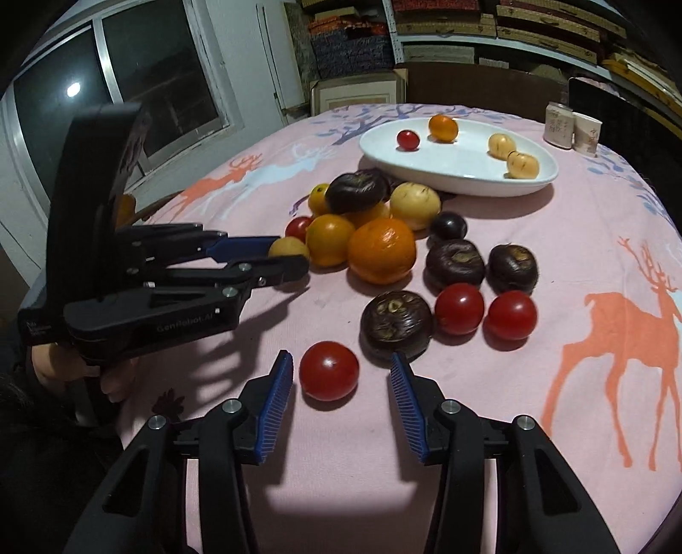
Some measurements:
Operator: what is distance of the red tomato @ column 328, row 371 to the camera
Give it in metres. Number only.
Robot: 0.118
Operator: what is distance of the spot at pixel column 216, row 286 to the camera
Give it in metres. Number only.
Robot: 0.119
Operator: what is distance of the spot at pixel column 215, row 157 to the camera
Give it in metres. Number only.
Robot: 1.180
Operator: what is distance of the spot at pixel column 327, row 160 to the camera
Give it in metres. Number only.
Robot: 0.363
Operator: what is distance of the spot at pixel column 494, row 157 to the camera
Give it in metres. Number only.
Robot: 0.284
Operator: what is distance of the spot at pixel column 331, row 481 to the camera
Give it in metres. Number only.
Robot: 0.100
